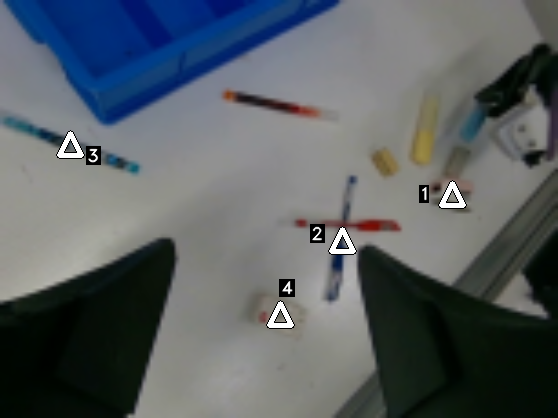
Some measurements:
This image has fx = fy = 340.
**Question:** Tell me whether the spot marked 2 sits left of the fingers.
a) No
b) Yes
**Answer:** a)

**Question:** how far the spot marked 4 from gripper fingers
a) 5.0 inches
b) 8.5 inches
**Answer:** b)

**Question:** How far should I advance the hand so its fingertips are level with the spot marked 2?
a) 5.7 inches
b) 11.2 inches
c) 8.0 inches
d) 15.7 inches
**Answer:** a)

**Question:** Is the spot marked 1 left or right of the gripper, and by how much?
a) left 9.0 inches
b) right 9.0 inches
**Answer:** b)

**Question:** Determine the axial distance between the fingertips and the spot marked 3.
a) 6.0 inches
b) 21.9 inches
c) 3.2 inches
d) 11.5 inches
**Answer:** a)

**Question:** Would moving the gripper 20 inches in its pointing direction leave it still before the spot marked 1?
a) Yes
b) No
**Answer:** b)

